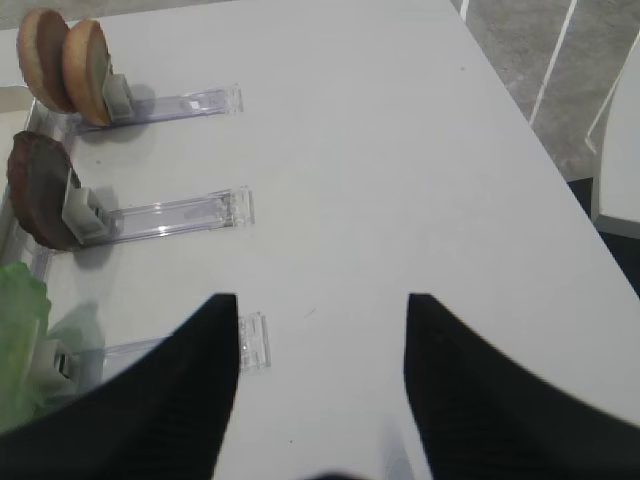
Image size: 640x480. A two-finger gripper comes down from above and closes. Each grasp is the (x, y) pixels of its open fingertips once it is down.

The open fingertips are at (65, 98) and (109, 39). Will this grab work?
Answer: Yes

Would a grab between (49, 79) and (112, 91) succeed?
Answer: Yes

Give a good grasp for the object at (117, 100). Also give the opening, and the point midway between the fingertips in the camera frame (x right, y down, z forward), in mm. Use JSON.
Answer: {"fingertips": [[60, 97], [116, 40]], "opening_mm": 90, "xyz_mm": [-212, -143, 448]}

